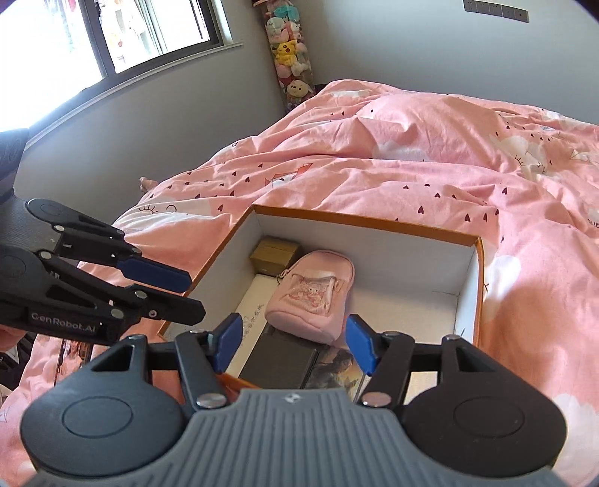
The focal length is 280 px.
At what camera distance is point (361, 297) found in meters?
0.368

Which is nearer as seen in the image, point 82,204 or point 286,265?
point 286,265

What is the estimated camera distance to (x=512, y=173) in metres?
0.433

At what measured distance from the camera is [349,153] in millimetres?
632

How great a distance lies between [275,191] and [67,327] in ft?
1.512

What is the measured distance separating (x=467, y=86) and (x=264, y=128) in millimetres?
1491

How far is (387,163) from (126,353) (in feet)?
1.999

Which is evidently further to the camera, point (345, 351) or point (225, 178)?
point (225, 178)

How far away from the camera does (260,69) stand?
5.629ft

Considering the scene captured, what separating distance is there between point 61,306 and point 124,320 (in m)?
0.035

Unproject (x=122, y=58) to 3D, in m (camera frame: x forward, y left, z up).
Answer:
(1.050, 0.948, 1.067)

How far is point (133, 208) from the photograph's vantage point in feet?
1.750

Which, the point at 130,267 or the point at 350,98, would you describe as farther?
the point at 350,98

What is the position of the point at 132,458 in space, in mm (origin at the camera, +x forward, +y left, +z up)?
(35, 30, -38)

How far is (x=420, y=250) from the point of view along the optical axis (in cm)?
30.6

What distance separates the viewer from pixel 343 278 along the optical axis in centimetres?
33.2

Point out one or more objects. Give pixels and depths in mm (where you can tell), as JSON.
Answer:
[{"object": "window", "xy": [112, 33]}, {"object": "pink mini backpack", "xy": [310, 295], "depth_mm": 324}, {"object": "gold box", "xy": [275, 254], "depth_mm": 379}, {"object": "orange-rimmed white box", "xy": [374, 247], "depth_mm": 338}, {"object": "dark book", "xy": [280, 360], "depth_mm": 304}]

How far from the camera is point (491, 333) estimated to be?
26.6 cm
